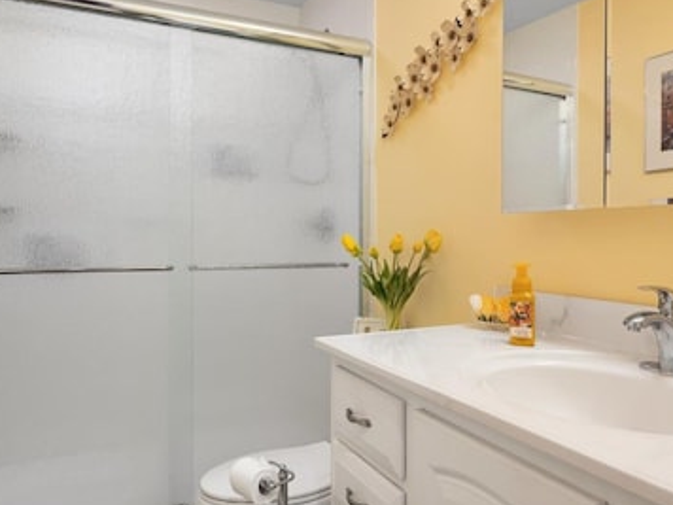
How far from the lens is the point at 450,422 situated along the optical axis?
93cm

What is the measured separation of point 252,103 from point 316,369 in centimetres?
108

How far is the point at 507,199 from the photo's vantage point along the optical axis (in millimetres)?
1475

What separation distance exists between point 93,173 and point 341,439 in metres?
1.24

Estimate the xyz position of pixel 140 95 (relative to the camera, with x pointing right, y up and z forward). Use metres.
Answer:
(-0.68, 0.55, 1.94)

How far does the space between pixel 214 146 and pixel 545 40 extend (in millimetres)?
1217

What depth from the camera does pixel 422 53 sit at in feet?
6.13

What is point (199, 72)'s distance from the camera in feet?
6.63

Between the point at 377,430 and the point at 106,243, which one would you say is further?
the point at 106,243

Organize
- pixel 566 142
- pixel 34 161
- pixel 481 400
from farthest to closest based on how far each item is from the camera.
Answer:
1. pixel 34 161
2. pixel 566 142
3. pixel 481 400

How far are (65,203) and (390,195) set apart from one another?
1146 mm

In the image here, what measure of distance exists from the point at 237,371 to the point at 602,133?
59.5 inches

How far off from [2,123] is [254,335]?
109 cm

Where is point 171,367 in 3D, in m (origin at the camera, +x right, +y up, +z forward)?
(-0.59, -0.41, 2.01)

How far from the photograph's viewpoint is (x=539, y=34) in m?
1.35

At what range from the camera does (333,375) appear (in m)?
1.35

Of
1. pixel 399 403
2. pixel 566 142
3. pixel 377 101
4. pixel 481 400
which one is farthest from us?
pixel 377 101

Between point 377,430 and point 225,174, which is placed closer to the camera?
point 377,430

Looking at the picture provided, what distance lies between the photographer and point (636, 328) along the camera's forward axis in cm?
98

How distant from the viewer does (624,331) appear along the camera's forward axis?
118 cm

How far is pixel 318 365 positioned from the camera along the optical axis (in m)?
2.23

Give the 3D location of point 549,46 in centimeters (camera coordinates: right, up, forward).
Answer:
(53, 51, 132)

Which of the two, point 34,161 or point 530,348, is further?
point 34,161
